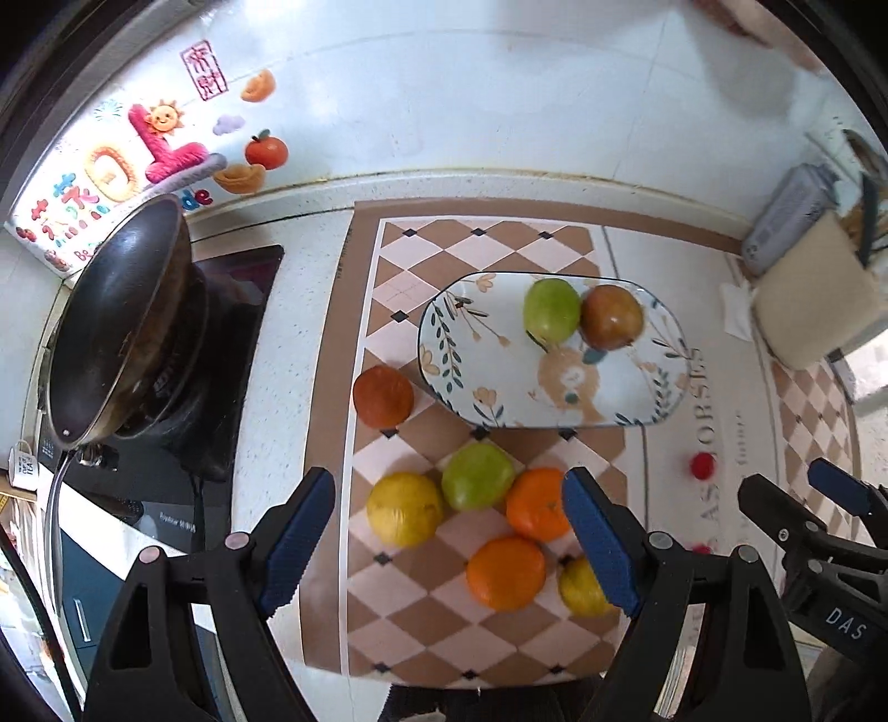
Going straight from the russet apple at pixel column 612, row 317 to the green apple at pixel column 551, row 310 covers 6 cm.
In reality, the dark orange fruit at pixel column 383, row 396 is 5 cm wide.
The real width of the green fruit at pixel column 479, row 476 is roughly 6 cm.
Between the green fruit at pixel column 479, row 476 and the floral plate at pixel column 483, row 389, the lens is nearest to the green fruit.
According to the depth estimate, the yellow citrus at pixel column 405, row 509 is 23 cm from the camera.
